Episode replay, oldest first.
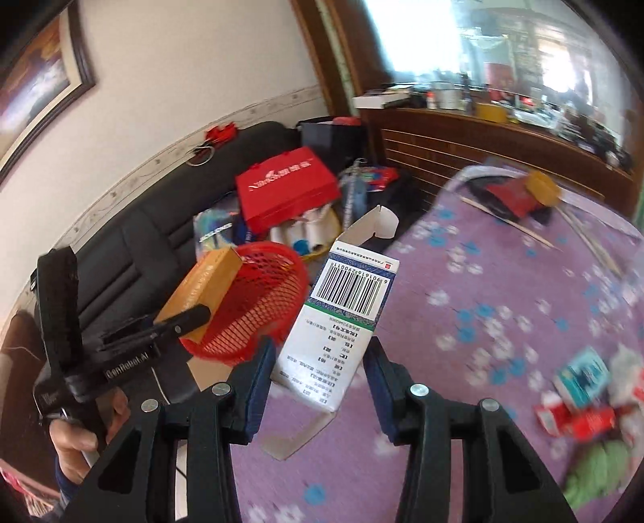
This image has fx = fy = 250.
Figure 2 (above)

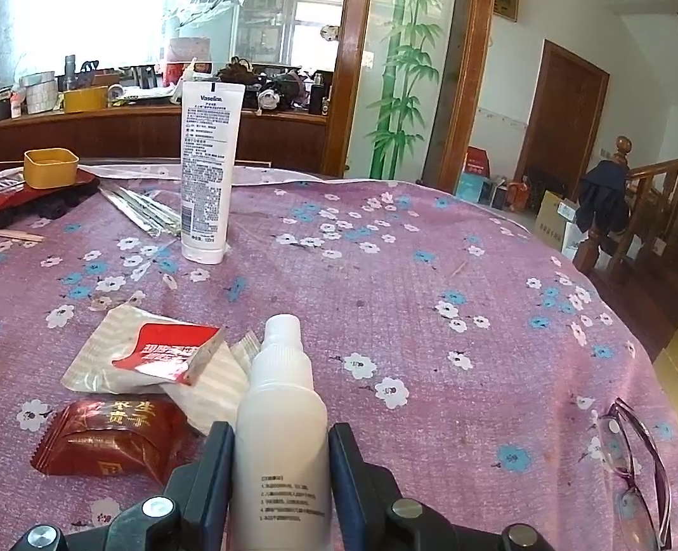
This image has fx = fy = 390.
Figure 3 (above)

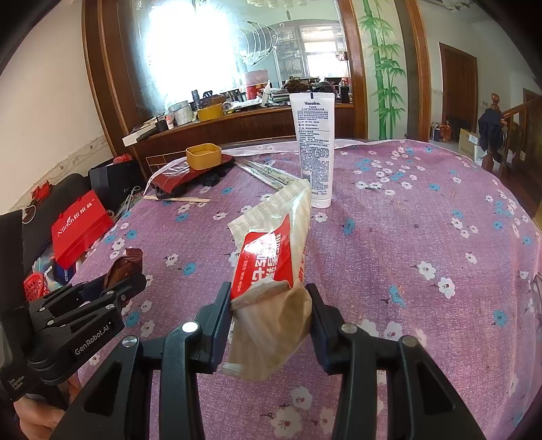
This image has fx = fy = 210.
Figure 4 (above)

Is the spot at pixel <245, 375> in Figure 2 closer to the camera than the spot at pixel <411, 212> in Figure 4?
yes
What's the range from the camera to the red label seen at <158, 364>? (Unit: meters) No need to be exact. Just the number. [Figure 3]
0.18
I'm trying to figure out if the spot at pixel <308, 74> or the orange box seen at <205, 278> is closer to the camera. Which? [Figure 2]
orange box seen at <205, 278>
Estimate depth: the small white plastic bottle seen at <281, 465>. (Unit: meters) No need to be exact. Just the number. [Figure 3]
0.09
